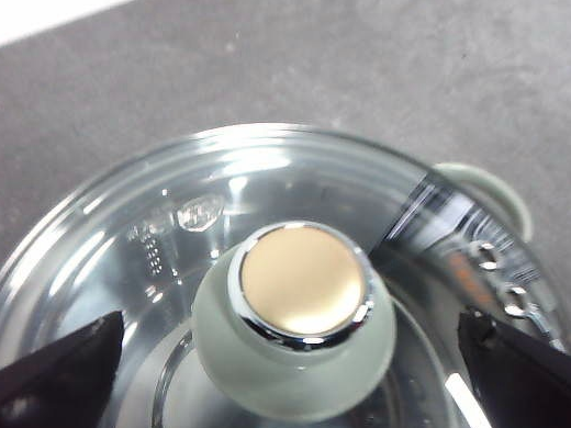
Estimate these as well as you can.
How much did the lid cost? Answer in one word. Unknown
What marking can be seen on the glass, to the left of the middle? A small oval emblem and some small printed text
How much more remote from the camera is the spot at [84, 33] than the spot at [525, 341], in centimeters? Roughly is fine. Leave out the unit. 43
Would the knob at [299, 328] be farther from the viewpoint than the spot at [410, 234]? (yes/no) no
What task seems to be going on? The gripper seems to be reaching for the knob of a pot lid, perhaps to lift it.
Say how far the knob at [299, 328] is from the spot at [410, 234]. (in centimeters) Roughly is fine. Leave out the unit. 14
